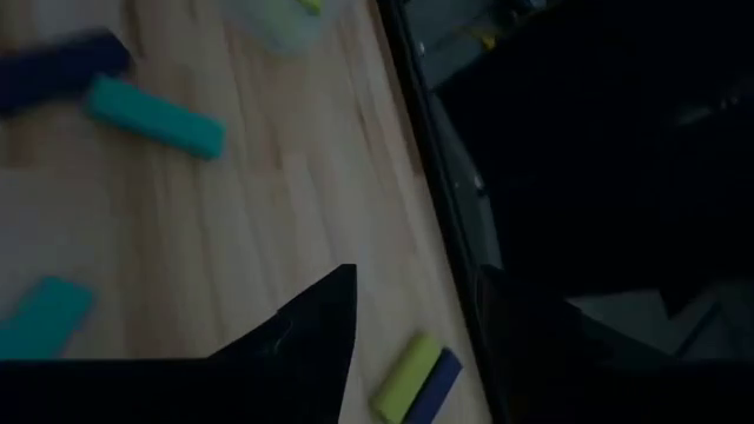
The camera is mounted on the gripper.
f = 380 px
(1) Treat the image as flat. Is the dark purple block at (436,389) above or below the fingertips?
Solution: below
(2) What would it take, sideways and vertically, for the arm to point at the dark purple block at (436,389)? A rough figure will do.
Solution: right by 36 mm, down by 190 mm
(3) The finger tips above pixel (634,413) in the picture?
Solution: yes
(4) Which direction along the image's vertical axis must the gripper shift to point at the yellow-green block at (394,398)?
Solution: down
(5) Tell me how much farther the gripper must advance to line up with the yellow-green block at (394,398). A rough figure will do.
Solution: approximately 125 mm
